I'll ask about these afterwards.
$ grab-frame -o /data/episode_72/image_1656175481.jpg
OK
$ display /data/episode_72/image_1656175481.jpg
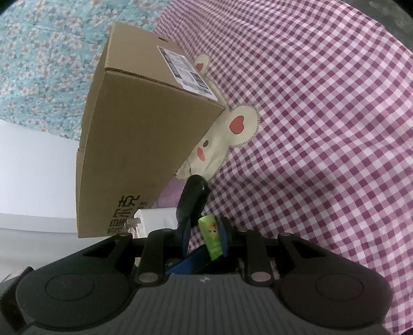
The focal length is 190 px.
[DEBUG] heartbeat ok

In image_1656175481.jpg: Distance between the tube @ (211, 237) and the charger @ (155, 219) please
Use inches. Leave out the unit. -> 3.4
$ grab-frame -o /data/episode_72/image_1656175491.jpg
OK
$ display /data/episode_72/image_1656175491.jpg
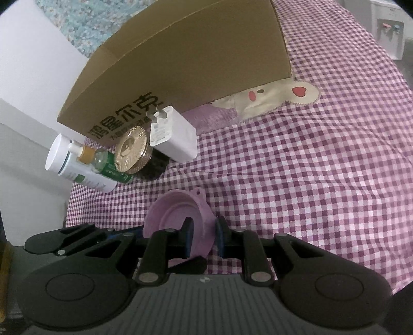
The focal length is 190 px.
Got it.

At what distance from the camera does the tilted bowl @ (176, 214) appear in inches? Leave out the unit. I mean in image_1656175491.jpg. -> 6.5
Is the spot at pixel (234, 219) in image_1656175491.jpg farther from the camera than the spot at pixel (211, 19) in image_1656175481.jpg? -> no
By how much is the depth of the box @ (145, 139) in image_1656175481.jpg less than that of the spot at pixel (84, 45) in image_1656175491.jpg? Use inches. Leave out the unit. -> 23.3
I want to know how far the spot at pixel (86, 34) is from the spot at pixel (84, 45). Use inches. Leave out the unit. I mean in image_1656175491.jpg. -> 2.8
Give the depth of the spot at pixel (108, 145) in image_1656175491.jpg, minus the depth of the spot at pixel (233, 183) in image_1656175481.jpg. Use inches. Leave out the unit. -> 5.3
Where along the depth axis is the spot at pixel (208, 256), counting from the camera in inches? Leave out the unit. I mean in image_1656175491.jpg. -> 6.3
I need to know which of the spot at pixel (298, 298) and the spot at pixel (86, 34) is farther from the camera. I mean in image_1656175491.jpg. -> spot at pixel (86, 34)
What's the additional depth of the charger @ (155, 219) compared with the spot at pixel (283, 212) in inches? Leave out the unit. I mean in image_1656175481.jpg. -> 3.1
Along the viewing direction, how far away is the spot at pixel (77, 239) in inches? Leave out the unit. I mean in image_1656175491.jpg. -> 5.7
